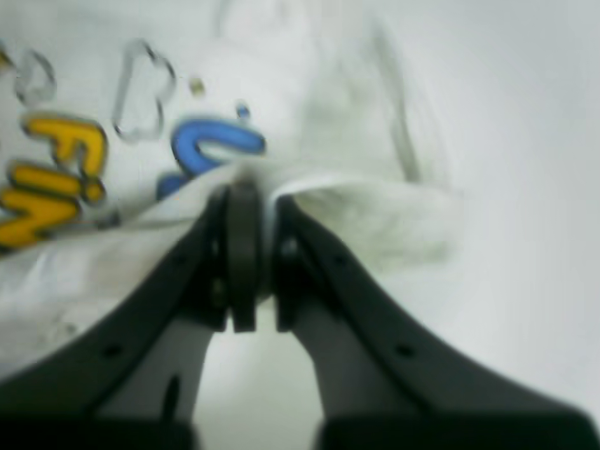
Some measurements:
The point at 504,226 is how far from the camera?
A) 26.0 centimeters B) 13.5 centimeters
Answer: A)
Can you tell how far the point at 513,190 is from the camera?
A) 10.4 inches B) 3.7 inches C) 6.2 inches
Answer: A)
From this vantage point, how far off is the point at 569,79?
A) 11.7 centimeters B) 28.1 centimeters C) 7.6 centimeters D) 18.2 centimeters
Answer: B)
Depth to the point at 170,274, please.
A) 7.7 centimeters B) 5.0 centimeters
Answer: A)
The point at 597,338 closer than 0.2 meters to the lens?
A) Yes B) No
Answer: B)
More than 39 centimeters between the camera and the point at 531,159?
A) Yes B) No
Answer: B)
